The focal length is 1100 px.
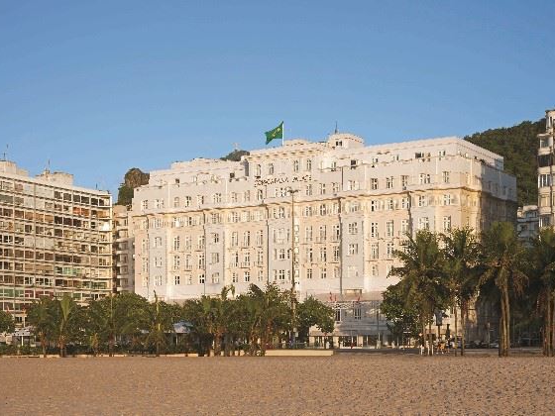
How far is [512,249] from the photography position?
77.5m

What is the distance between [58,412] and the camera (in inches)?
1360

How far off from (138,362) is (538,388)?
4199 centimetres

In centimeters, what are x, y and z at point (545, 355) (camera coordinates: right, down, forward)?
(1906, 1047, 7802)

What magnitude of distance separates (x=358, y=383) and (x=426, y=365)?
51.8ft

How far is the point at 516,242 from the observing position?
257ft

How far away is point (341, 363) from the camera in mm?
68092

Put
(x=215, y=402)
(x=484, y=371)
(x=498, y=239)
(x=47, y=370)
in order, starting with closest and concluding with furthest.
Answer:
(x=215, y=402), (x=484, y=371), (x=47, y=370), (x=498, y=239)

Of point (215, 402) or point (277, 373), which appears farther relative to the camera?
point (277, 373)

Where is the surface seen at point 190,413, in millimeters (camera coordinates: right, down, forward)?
(-2637, 6254, 33463)

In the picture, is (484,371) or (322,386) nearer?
(322,386)

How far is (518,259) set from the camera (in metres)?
77.8

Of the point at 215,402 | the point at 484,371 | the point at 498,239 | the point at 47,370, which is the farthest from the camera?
the point at 498,239

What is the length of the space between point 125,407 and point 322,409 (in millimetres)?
6691

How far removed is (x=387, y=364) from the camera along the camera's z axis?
212 feet

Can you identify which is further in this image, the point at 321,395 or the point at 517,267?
the point at 517,267

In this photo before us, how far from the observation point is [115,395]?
41.4m

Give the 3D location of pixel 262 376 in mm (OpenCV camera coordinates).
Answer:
(-728, 8006, 52102)

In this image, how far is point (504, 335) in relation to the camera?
79043mm

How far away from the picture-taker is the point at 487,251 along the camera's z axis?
79304mm

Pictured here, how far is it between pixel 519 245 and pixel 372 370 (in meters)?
26.5

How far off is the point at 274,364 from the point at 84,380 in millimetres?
17424

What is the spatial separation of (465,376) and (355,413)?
17085 mm
